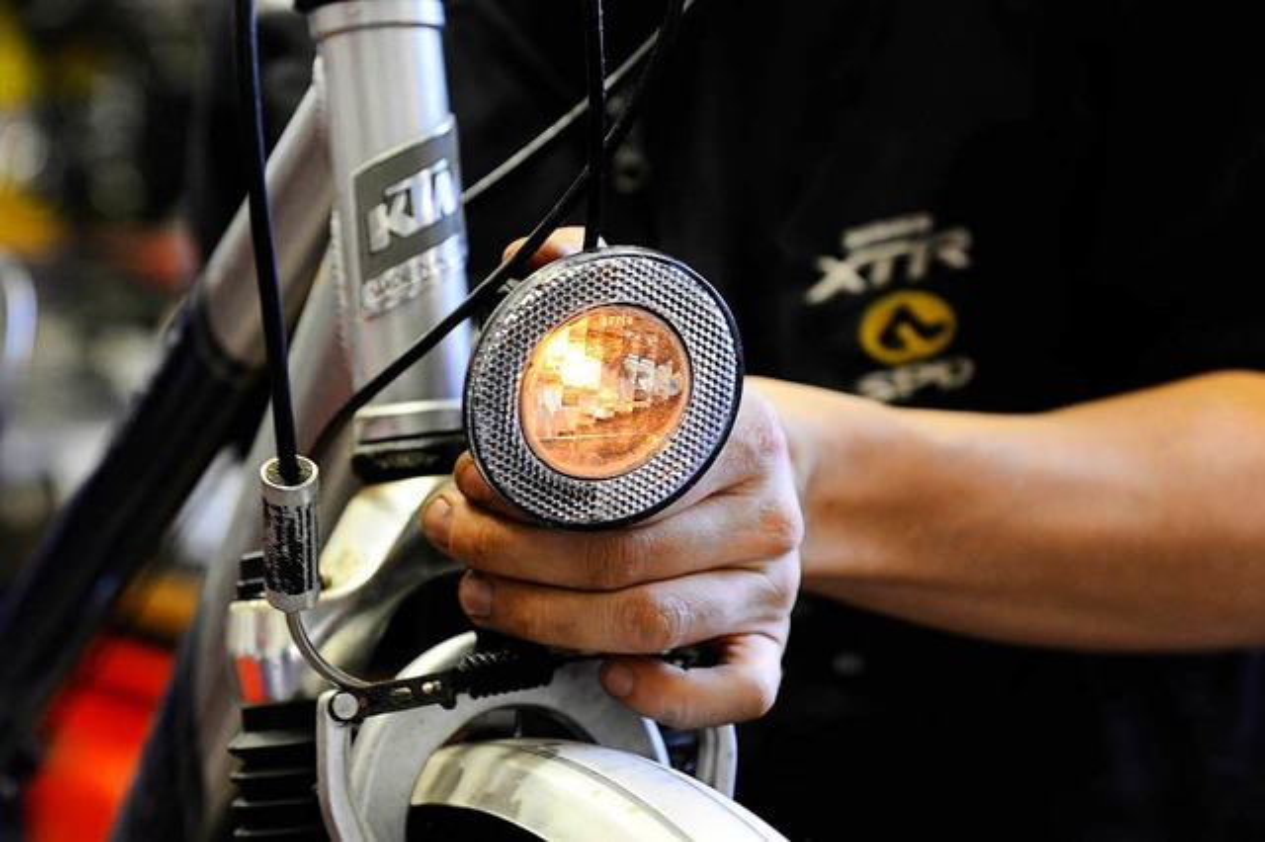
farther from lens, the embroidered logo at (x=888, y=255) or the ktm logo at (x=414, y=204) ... The embroidered logo
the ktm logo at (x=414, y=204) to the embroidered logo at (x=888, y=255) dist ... 12.6 inches
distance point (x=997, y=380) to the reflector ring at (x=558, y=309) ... 16.0 inches
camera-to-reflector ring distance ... 22.2 inches
